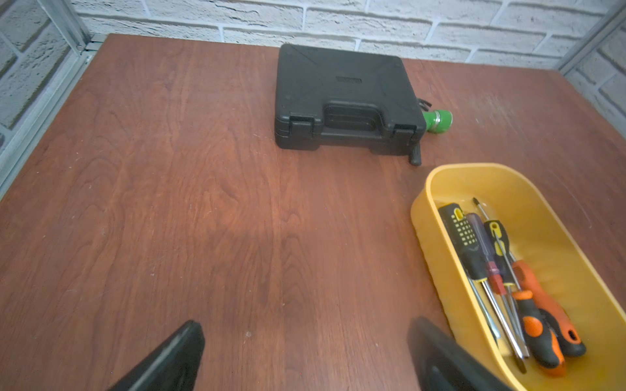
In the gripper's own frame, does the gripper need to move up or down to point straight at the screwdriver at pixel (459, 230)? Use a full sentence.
In the tool frame, the vertical direction toward the screwdriver at pixel (459, 230) is down.
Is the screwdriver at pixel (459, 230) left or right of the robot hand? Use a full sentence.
Relative to the end effector, the screwdriver at pixel (459, 230) falls on the right.
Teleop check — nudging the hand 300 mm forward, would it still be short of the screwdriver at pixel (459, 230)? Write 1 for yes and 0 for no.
0
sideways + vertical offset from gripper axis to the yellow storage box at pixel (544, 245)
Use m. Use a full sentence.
In gripper coordinates, pointing the fingers straight at the yellow storage box at pixel (544, 245) calls for a shift of 0.303 m to the right and 0.086 m down.
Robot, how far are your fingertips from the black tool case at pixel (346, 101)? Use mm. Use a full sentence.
From the fingertips, the distance to the black tool case at pixel (346, 101) comes to 312 mm.
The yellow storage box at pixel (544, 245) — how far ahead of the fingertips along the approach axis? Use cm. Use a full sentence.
The axial distance from the jaws to the yellow storage box at pixel (544, 245) is 16.4 cm.
